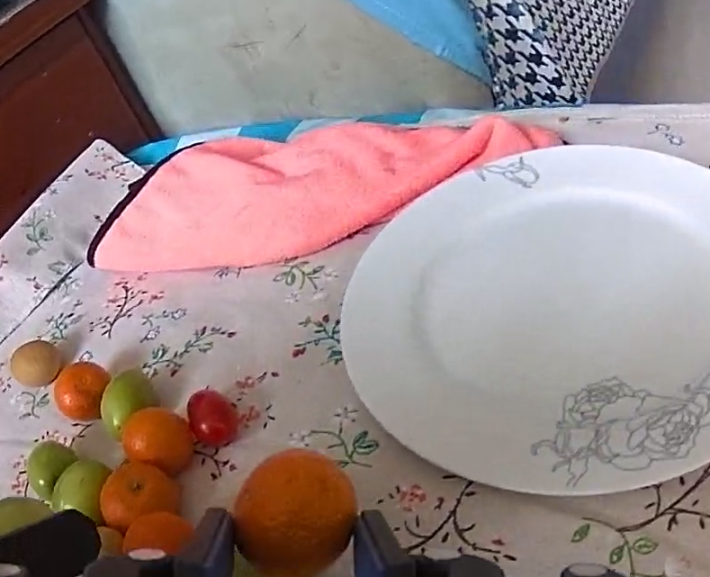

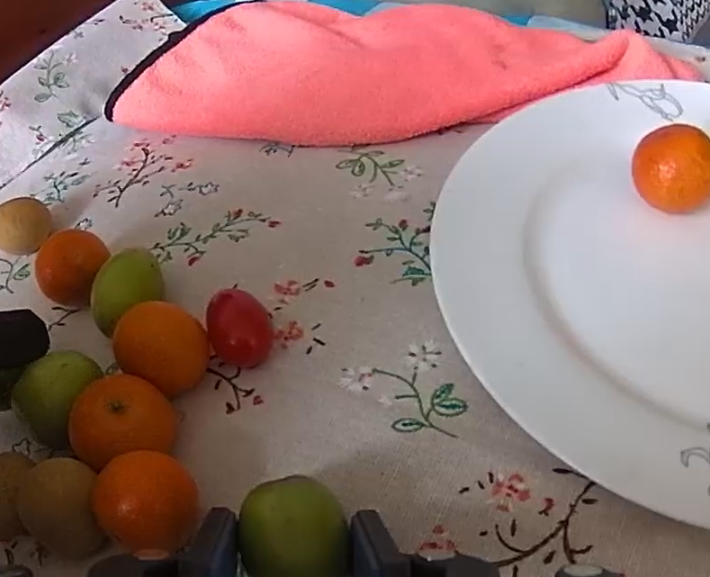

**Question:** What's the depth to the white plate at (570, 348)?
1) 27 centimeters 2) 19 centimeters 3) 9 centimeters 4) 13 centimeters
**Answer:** 2

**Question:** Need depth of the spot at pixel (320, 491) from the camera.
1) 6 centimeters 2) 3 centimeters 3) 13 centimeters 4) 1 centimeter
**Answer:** 3

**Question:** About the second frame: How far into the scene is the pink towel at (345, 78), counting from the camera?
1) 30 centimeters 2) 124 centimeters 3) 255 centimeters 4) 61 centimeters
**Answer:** 1

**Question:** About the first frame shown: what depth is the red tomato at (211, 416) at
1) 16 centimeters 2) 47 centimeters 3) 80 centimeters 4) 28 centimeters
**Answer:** 4

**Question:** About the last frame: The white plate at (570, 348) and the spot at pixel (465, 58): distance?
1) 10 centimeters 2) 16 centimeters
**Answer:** 2

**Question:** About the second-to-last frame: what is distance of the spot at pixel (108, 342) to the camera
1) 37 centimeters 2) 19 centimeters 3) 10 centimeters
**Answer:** 1

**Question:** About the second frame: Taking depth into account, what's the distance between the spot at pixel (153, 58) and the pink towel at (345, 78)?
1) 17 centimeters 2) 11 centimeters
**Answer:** 2

